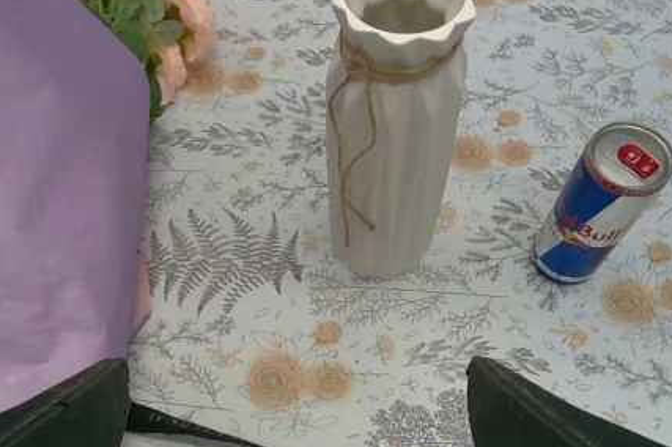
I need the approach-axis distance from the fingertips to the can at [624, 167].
22 centimeters
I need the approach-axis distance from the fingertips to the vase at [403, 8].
25 centimeters
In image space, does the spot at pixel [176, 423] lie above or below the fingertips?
Below
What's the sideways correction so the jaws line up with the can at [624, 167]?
20 centimeters to the right
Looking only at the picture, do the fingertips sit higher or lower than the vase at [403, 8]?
Lower
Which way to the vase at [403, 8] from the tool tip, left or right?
Right
